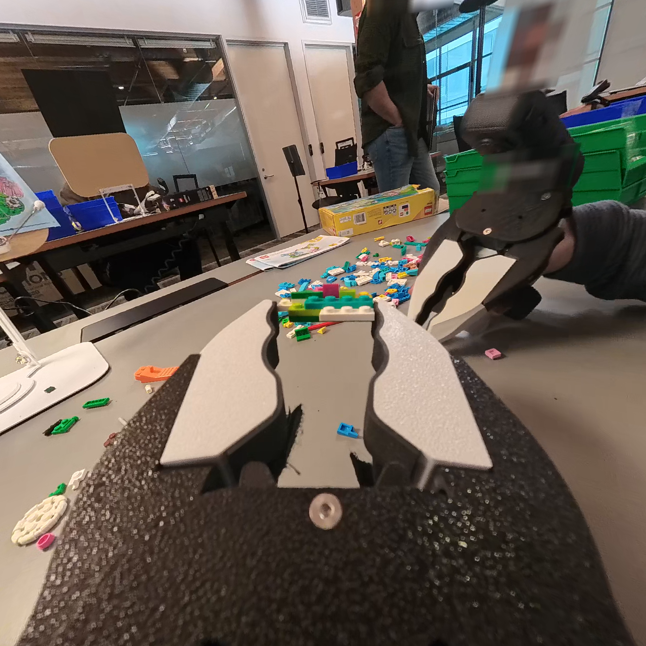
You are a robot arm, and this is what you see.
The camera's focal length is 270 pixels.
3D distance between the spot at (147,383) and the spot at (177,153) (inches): 159
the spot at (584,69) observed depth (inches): 160
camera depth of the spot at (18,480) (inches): 9
